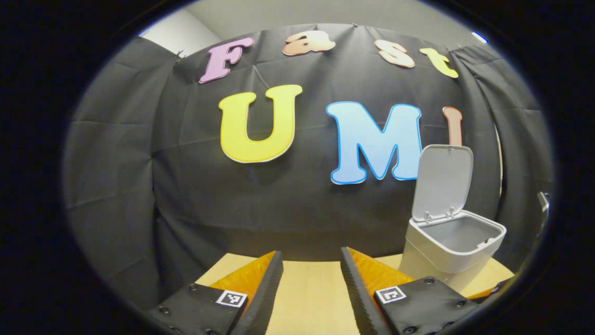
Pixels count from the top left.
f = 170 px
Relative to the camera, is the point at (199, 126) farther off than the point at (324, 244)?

yes

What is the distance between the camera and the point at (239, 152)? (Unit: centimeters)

59.9 cm

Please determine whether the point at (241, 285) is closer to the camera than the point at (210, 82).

yes

